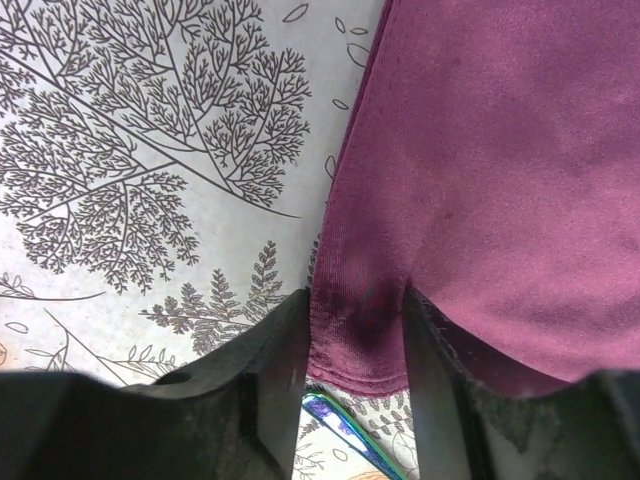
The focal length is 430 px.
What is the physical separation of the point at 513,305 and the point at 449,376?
9.1 cm

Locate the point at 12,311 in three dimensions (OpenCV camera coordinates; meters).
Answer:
(-0.105, 0.025, 0.156)

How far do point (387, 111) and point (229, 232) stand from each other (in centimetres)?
6.2

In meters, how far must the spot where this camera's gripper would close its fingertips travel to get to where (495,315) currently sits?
0.052

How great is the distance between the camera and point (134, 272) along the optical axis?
5.84 inches

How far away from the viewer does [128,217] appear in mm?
140

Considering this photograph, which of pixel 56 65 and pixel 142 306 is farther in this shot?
pixel 142 306

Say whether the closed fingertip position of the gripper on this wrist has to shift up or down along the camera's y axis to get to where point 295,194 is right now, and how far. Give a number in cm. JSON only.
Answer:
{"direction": "up", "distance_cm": 3.4}

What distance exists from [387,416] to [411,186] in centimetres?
10.0

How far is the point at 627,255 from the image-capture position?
139mm

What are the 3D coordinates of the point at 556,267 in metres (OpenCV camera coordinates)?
(0.082, 0.010, 0.143)

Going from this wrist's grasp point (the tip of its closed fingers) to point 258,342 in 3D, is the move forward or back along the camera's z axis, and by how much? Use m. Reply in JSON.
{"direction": "back", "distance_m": 0.053}

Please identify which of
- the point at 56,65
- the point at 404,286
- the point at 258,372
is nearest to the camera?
the point at 258,372

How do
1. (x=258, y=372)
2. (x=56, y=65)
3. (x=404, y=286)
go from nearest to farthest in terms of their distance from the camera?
(x=258, y=372)
(x=56, y=65)
(x=404, y=286)

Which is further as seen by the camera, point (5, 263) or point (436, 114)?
point (5, 263)

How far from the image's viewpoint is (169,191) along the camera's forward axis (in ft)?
0.445

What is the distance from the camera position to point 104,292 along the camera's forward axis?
152mm

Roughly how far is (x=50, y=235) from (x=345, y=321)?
0.322ft

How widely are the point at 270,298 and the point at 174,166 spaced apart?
53mm

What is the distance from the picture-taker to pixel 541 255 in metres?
0.141

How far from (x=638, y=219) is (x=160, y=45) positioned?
0.509 ft

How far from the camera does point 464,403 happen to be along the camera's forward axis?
0.058 m

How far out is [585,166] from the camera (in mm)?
127

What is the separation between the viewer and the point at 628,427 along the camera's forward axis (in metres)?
0.028

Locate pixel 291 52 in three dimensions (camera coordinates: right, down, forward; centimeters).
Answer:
(-0.7, -5.0, 11.7)

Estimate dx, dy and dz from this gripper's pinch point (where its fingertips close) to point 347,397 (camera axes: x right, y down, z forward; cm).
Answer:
(-0.1, 4.3, 2.3)

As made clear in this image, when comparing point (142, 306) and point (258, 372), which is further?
point (142, 306)
